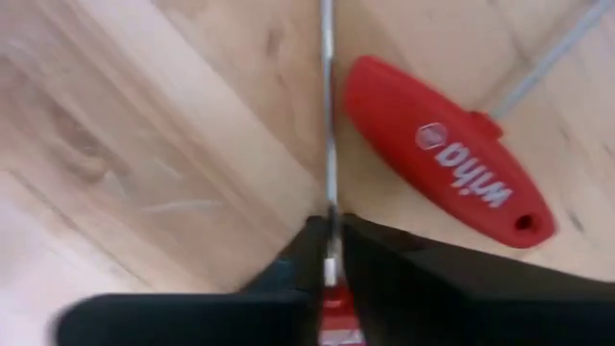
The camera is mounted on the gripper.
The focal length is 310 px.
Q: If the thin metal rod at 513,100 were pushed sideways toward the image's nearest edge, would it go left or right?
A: Right.
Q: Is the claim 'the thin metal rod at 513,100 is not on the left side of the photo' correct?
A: Yes.
